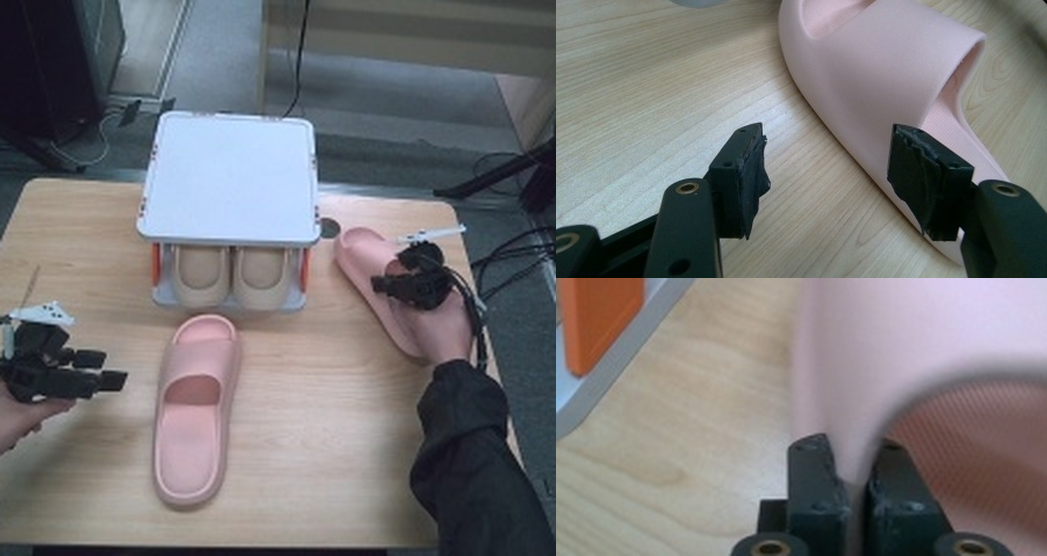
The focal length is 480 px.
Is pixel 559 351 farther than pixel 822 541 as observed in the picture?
Yes

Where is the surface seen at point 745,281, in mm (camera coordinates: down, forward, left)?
(-55, 199, 23)

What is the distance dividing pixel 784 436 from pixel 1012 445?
7.4cm

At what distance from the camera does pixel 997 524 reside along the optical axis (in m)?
0.141

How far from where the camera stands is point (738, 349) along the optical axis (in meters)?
0.185

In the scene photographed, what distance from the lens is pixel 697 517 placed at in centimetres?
15.7

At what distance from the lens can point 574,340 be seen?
6.46 inches

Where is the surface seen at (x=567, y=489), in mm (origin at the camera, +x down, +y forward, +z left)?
(26, 168, 83)

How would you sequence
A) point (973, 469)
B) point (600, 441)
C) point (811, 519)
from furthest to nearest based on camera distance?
point (600, 441), point (973, 469), point (811, 519)

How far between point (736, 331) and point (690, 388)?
29mm

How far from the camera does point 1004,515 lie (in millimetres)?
142

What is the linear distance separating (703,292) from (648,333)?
2.8 centimetres

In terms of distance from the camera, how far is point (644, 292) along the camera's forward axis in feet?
0.600

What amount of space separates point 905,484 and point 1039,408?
88 mm

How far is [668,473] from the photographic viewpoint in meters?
0.165

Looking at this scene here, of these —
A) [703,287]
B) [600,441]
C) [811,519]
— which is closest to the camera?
[811,519]

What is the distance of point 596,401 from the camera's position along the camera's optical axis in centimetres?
18.1

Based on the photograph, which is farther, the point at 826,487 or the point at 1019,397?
the point at 1019,397

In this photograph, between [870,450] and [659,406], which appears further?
[659,406]

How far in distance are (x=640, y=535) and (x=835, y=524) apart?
0.338 ft

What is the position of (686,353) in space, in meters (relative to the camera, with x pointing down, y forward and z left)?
(-0.024, 0.187, 0.045)

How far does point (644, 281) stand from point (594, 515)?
8.7 centimetres

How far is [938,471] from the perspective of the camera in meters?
0.155
